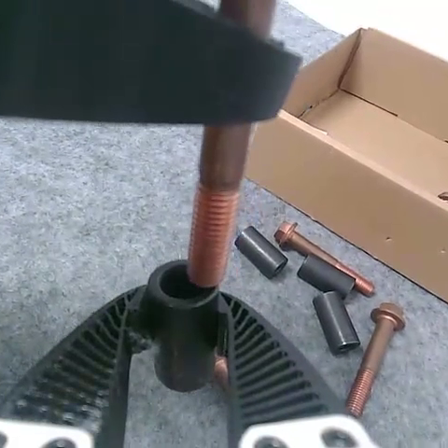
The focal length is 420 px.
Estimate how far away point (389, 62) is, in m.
0.392
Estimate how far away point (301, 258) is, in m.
0.296
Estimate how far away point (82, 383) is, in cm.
8.7
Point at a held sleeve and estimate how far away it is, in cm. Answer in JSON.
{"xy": [181, 327], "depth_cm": 11.2}
